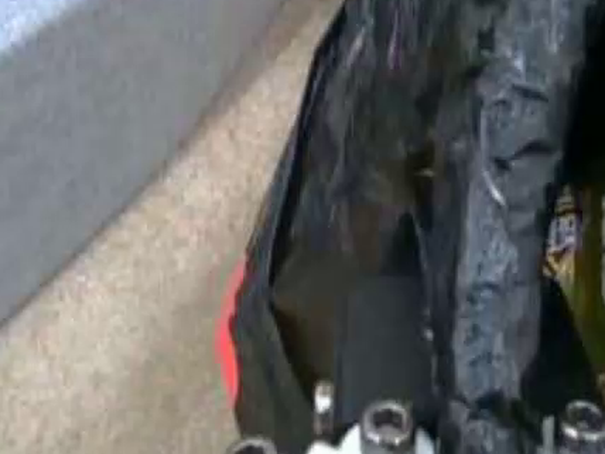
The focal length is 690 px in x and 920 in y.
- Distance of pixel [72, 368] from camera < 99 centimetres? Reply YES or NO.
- YES
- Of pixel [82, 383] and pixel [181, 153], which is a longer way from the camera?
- That would be pixel [181, 153].
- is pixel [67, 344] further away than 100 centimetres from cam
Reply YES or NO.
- NO
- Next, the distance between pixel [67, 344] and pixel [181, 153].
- About 15.4 centimetres, straight-line.
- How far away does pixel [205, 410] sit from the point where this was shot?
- Approximately 48.9 centimetres.
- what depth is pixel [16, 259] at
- It's about 49.4 centimetres away.
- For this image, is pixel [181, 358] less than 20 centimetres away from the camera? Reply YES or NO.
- NO
